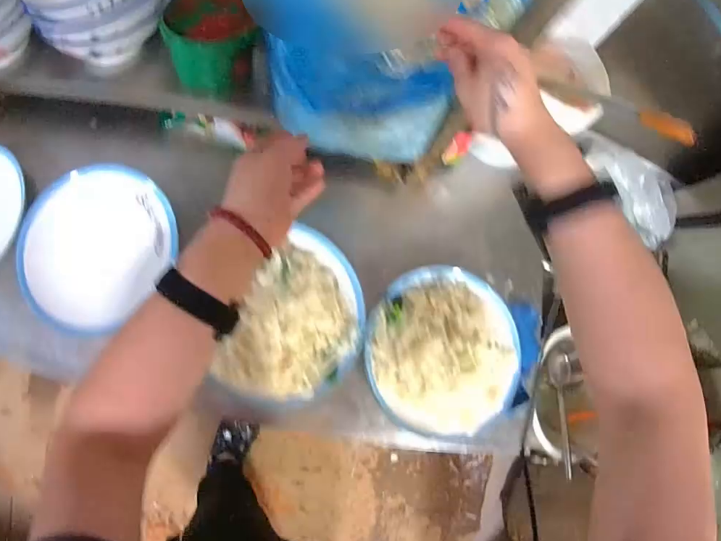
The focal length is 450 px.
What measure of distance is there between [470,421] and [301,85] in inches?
19.50

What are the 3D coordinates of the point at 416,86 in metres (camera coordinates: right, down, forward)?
(0.063, -0.199, 0.455)

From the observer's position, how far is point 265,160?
36.3cm

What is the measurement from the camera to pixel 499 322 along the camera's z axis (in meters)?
0.640

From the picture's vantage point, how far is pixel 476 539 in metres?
1.349

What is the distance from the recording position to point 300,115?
19.90 inches

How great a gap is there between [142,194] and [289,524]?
1.127m

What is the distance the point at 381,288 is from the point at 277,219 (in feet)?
1.056

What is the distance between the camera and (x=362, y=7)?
1.493 feet

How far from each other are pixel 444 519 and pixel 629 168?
48.62 inches

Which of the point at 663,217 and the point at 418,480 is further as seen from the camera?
the point at 418,480

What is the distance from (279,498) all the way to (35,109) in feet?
4.027

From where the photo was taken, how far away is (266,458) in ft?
4.126

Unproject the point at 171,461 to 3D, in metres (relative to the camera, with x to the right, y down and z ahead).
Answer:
(-0.564, 0.577, 1.170)

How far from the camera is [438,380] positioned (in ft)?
1.930

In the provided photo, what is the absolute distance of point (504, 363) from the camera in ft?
2.012

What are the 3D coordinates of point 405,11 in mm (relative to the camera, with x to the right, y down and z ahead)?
(56, -293, 445)

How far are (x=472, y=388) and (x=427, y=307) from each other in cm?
13.1

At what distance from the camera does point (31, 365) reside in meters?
0.481
